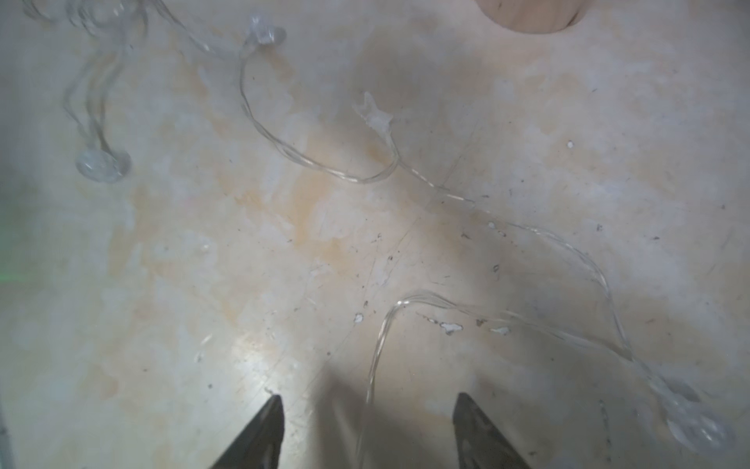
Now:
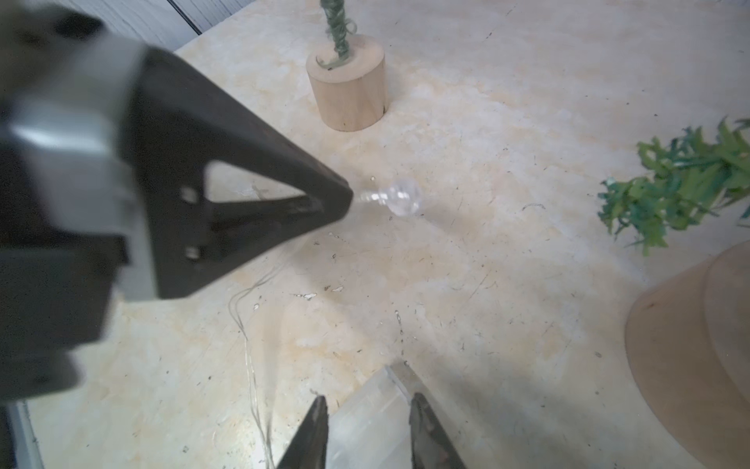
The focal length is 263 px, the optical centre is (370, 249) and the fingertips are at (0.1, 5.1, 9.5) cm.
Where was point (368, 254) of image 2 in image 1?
[556, 282]
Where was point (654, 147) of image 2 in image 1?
out of view
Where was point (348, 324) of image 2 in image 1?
[515, 400]
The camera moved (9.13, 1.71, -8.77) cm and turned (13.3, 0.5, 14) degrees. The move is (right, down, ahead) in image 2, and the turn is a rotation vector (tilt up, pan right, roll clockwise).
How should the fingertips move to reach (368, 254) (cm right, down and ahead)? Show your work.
Match in image 1: (556, 282)
Lens distortion: small
Corrected for the turn = (556, 282) rotated by (-13.3, -0.5, -14) degrees = (569, 297)
Parallax in x = 569 − 368 = 201 px
Pixels from centre = 569 − 370 = 199 px
Depth = (focal length × move right − pixels from centre × move ahead) ÷ parallax = (263 × 9.13 − 199 × (-8.77)) ÷ 201 = (2401.19 − (-1745.23)) ÷ 201 = 4146.42 ÷ 201 = 20.6 cm
Right of the camera = (x − centre x) × depth ÷ focal length = (368 − 370) × 20.6 ÷ 263 = -0.2 cm
Down from the camera = (y − centre y) × depth ÷ focal length = (254 − 249) × 20.6 ÷ 263 = 0.4 cm
From the fingertips = (right, down, depth) − fingertips = (-0.2, 0.4, 20.6) − (0.1, 5.1, 9.5) = (-0.3, -4.7, 11.1) cm
Between the fingers? no
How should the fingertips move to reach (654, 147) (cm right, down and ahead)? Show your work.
Match in image 1: out of view, so can't triangulate
Estimated depth ≈ 9.5 cm
Right of the camera ≈ 10.4 cm
Down from the camera ≈ -3.5 cm
From the fingertips = (right, down, depth) − fingertips = (10.4, -3.5, 9.5) − (0.1, 5.1, 9.5) = (10.3, -8.6, 0.0) cm
Between the fingers? no
